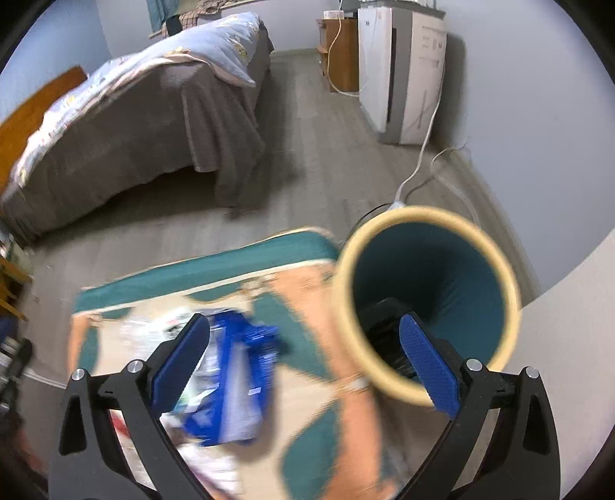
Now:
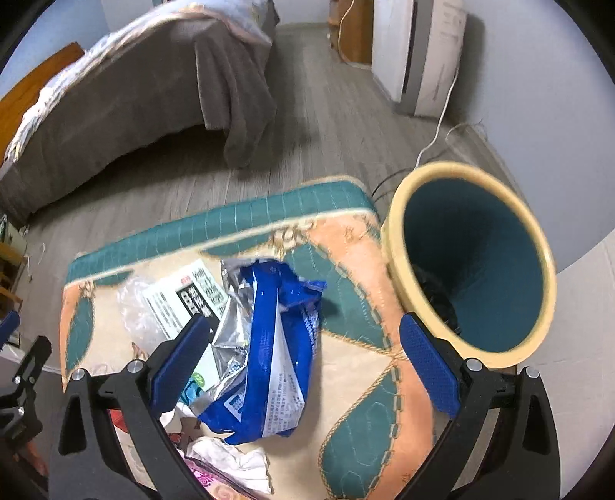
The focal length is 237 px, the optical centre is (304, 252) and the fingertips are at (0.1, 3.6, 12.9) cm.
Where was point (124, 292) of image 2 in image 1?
[126, 328]
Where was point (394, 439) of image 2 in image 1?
[338, 457]
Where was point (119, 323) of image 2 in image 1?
[122, 352]
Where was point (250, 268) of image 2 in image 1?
[220, 315]
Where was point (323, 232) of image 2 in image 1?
[284, 282]
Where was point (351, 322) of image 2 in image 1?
[304, 358]
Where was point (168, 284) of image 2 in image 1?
[161, 323]
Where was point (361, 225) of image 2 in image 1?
[318, 275]
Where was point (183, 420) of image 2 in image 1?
[172, 430]
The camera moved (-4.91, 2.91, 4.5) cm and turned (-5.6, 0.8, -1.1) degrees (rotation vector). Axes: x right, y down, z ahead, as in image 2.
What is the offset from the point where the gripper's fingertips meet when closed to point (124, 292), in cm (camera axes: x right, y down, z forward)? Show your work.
In image 1: (126, 328)
Lens distortion: too large to triangulate
Depth by eye ≈ 18.8 cm
Right of the camera ≈ -18.3 cm
Down from the camera ≈ 4.1 cm
Offset = (right, down, depth) - fingertips = (-18.3, 4.1, 18.8) - (0.1, 3.6, 12.9) = (-18.4, 0.5, 5.9) cm
Between the fingers? no
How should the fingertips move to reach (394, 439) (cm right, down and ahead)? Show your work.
In image 1: (338, 457)
Lens distortion: too large to triangulate
Depth by eye ≈ 14.9 cm
Right of the camera ≈ 8.0 cm
Down from the camera ≈ 16.6 cm
Offset = (right, down, depth) - fingertips = (8.0, 16.6, 14.9) - (0.1, 3.6, 12.9) = (7.9, 13.0, 2.0) cm
Between the fingers? no
